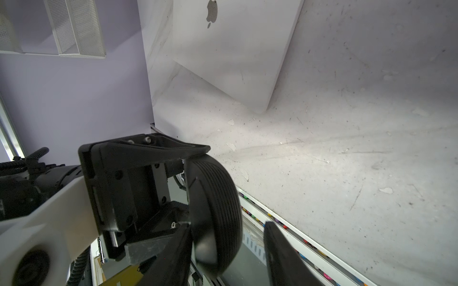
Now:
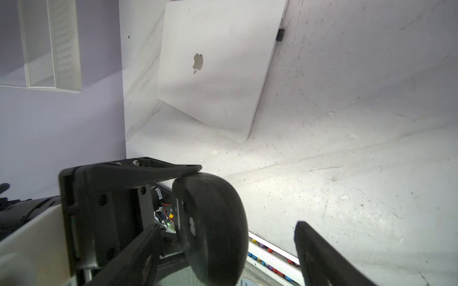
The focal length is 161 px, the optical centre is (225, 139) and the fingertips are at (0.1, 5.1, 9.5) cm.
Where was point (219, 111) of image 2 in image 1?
[236, 76]
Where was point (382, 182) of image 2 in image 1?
[453, 180]
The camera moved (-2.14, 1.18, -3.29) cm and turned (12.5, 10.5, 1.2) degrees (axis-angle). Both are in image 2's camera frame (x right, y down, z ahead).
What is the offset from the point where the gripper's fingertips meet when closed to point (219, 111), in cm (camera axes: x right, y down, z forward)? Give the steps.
Same point in image 1: (236, 76)
Lens distortion: small
Without the rotation = (236, 76) rotated by (-12.5, -10.5, -1.2) degrees = (206, 114)
Parallax in x = 206 − 219 = -13 px
Pixels from centre = 206 − 225 = -19 px
Depth = (focal length × move right − pixels from centre × move ahead) ÷ parallax = (161 × (-2.14) − (-19) × (-3.29)) ÷ (-13) = (-344.54 − 62.51) ÷ (-13) = -407.05 ÷ (-13) = 31.3 cm
Right of the camera ≈ -1.2 cm
Down from the camera ≈ -5.0 cm
Offset = (right, down, depth) − fingertips = (-1.2, -5.0, 31.3) − (0.1, 5.1, 9.5) = (-1.3, -10.1, 21.8) cm
Between the fingers? no
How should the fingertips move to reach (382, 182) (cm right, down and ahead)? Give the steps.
Same point in image 1: (453, 180)
Lens distortion: small
Without the rotation = (453, 180) rotated by (-12.5, -10.5, -1.2) degrees = (394, 203)
Parallax in y = 203 − 182 = 21 px
Pixels from centre = 203 − 139 = 64 px
Depth = (focal length × move down − pixels from centre × move ahead) ÷ parallax = (161 × 1.18 − 64 × (-3.29)) ÷ 21 = (189.98 − (-210.56)) ÷ 21 = 400.54 ÷ 21 = 19.1 cm
Right of the camera ≈ 18.7 cm
Down from the camera ≈ 4.8 cm
Offset = (right, down, depth) − fingertips = (18.7, 4.8, 19.1) − (0.1, 5.1, 9.5) = (18.6, -0.3, 9.6) cm
Between the fingers? no
